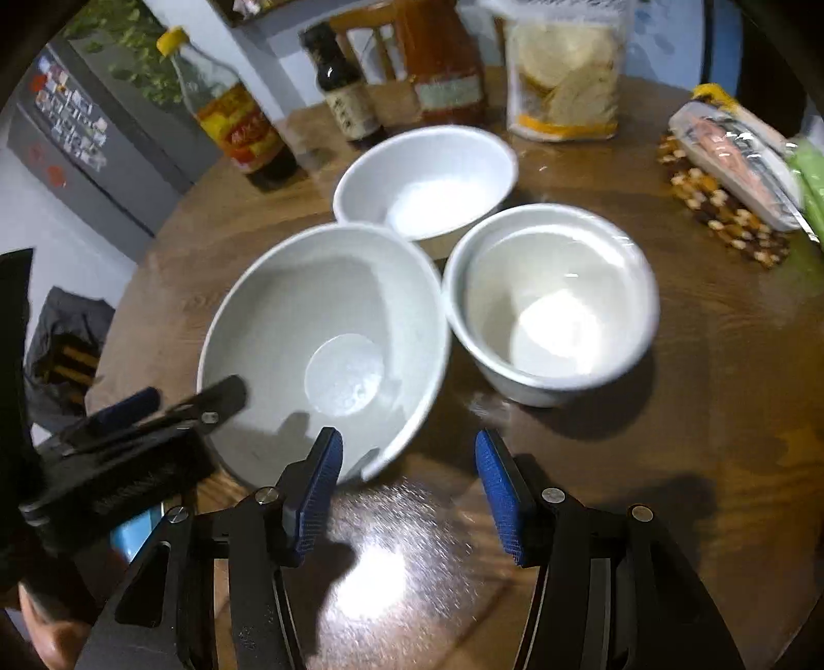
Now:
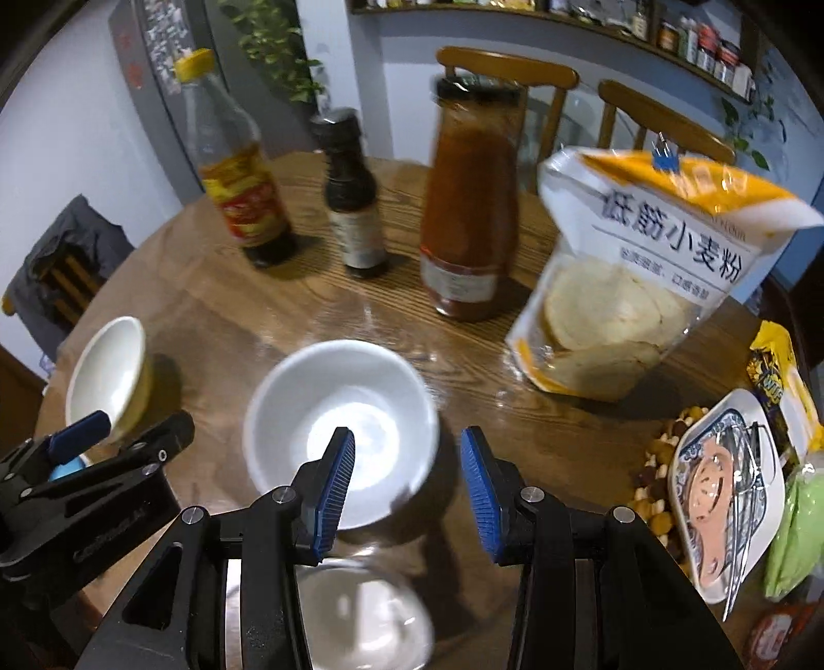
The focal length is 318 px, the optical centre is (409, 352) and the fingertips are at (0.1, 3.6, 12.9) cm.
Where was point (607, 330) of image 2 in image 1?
[568, 60]
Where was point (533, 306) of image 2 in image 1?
[513, 84]
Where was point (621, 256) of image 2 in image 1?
[545, 17]
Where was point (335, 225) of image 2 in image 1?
[333, 106]
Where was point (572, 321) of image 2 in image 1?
[543, 62]
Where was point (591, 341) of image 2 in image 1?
[563, 72]
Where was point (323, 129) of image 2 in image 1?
[304, 35]
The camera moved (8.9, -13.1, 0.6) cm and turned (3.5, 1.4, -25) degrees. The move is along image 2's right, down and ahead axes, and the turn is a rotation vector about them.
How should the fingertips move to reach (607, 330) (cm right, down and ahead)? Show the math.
Match in image 1: (568, 60)
Lens distortion: too large to triangulate
Depth: about 15.3 cm
Right of the camera: about 11.2 cm
Down from the camera: about -1.2 cm
From the fingertips = (right, down, depth) - fingertips = (11.2, -1.2, 15.3) - (0.1, 3.6, 12.9) = (11.1, -4.8, 2.4) cm
Between the fingers? no
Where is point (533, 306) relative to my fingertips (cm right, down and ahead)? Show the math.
Match in image 1: (513, 84)
Lens distortion: too large to triangulate
Depth: about 19.9 cm
Right of the camera: about 8.3 cm
Down from the camera: about -3.0 cm
From the fingertips = (right, down, depth) - fingertips = (8.3, -3.0, 19.9) - (0.1, 3.6, 12.9) = (8.2, -6.6, 7.0) cm
Between the fingers? no
